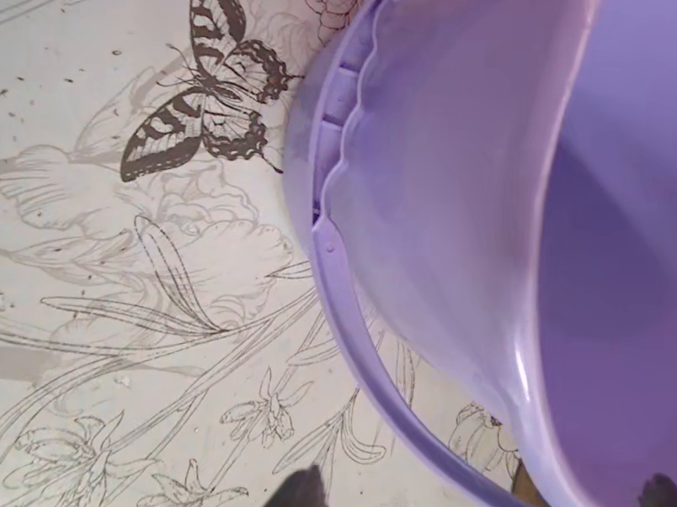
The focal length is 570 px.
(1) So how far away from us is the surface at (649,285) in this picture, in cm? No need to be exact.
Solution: 27
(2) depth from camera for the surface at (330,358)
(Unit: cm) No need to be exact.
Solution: 32
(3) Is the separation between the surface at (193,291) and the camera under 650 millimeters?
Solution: yes
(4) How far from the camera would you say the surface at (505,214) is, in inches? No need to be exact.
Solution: 5
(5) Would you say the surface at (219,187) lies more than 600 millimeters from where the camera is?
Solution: no
